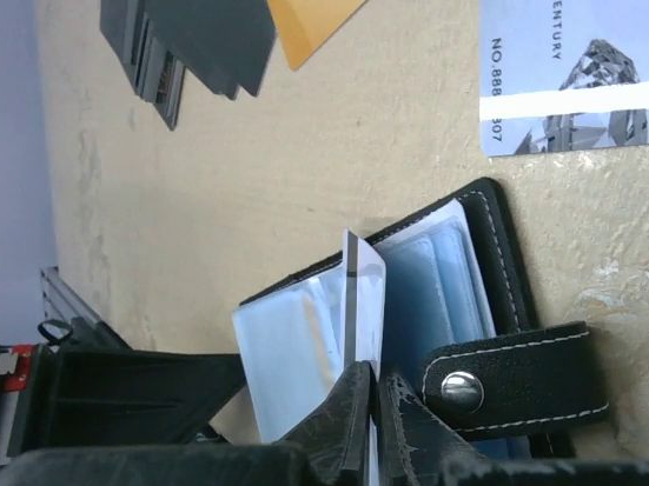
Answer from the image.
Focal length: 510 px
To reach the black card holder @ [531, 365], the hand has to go right.
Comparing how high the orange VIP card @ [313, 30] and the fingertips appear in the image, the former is higher.
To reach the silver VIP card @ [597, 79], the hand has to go right.
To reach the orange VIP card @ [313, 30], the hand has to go left.
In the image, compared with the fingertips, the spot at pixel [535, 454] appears lower.
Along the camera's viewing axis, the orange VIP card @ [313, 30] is 18.2 cm out.
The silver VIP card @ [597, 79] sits 10.9 cm from the camera.
